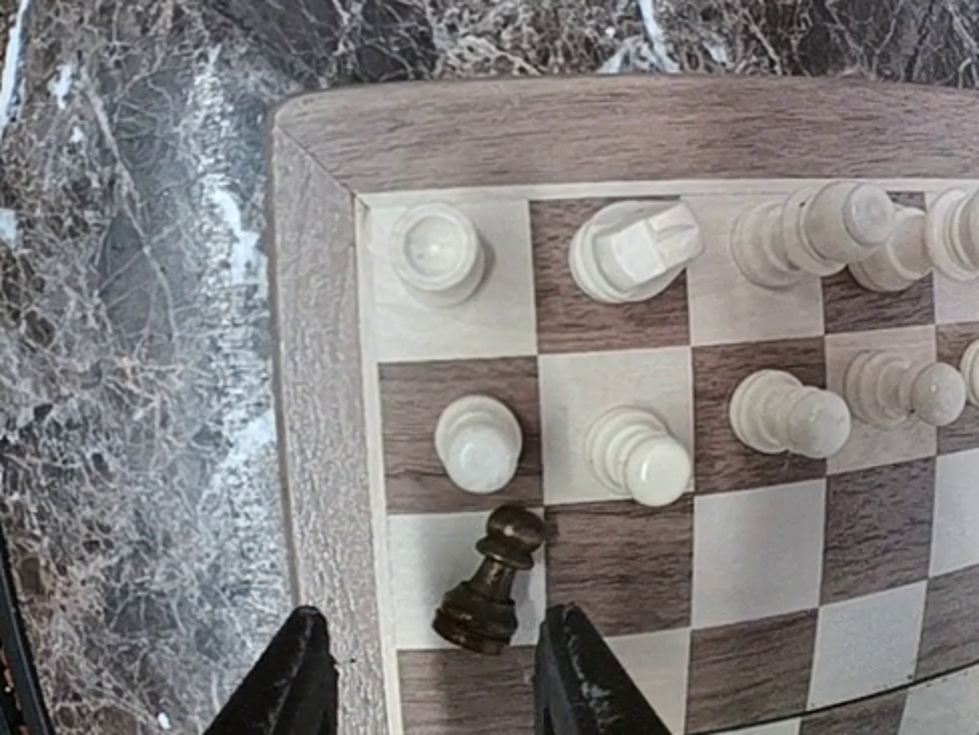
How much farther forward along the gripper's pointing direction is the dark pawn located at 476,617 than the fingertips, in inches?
0.8 in along the approach axis.
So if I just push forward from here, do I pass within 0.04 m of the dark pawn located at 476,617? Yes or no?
yes
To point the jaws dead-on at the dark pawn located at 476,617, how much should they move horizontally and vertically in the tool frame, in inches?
It's 0.3 in to the right and 0.8 in down in the gripper's frame.
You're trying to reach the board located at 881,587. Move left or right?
Right, judging by the image.
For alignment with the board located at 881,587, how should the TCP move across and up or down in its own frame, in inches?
The in-plane displacement from the gripper axis to the board located at 881,587 amounts to 3.9 in to the right and 1.0 in down.
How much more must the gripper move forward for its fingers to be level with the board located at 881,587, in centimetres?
Approximately 2.0 cm.
